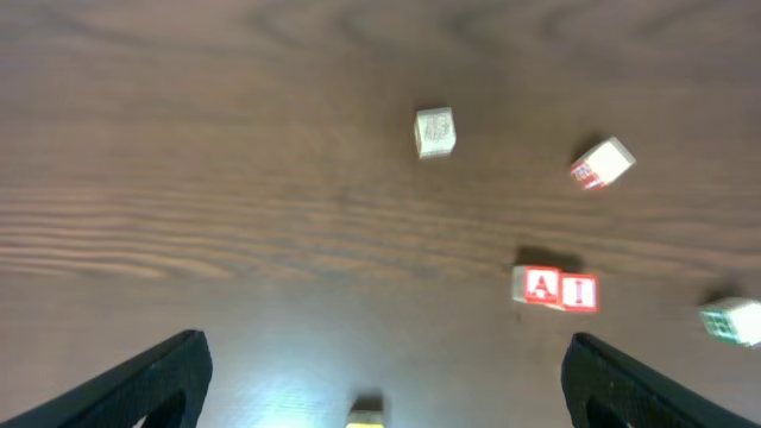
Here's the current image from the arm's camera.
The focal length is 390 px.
Question: I want to know how far the cube @ (434, 124) is from the camera. Use meters. Digits only.
Answer: 0.334

Question: What gripper opening do I need for the cube @ (434, 124)? Use meters. Digits only.
Answer: 0.035

